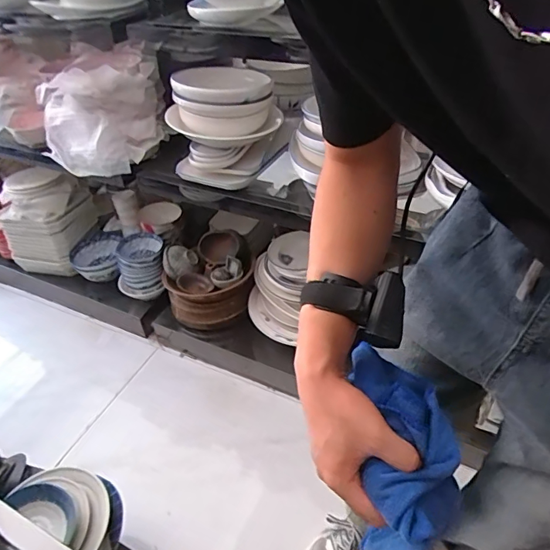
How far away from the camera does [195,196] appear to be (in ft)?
6.63

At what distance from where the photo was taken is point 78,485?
3.196ft

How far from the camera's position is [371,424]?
0.37m

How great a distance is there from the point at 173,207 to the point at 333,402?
56.63 inches

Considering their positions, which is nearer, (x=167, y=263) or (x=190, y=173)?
(x=190, y=173)

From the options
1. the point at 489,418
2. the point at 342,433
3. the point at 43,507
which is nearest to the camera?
the point at 342,433

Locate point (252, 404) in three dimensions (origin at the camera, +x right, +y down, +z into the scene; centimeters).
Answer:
(-7.0, 40.0, 138.2)

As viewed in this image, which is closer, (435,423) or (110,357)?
(435,423)

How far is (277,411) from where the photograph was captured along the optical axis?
4.507 feet

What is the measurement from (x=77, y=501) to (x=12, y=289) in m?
1.35

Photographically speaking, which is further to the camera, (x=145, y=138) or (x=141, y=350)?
(x=141, y=350)

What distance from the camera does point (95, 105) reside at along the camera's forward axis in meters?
1.16

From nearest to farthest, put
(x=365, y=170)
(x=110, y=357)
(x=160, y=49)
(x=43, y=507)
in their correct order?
(x=365, y=170), (x=43, y=507), (x=160, y=49), (x=110, y=357)

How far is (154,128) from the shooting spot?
122.3cm

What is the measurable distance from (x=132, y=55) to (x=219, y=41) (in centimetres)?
49.9

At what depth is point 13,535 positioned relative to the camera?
581mm

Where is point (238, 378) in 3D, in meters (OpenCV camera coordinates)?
(-0.115, 0.331, 1.433)

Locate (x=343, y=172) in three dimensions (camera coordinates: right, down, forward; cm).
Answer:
(6.6, -9.9, 43.2)

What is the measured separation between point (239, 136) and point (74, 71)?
40.9 cm

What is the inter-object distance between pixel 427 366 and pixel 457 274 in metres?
0.15

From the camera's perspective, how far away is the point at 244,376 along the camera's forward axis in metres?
1.46

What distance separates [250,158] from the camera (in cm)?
115.6

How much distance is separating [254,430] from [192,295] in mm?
451
